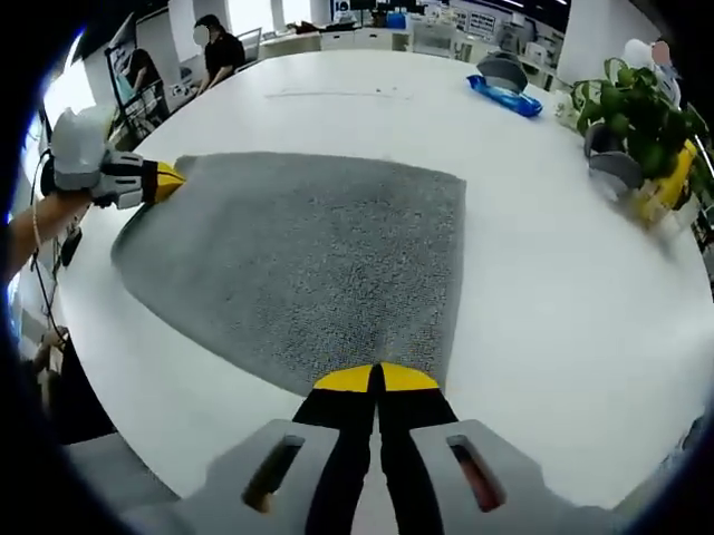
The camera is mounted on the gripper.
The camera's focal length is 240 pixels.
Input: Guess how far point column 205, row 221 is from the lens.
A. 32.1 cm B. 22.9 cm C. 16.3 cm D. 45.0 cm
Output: C. 16.3 cm
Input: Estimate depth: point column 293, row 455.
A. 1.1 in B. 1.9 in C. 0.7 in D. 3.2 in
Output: B. 1.9 in
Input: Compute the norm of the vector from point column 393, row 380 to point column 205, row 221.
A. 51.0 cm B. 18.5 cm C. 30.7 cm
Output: B. 18.5 cm
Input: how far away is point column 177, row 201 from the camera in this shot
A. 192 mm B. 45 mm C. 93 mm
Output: A. 192 mm
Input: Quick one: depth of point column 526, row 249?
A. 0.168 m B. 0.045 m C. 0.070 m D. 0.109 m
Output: A. 0.168 m
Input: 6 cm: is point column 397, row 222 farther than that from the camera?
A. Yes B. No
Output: A. Yes
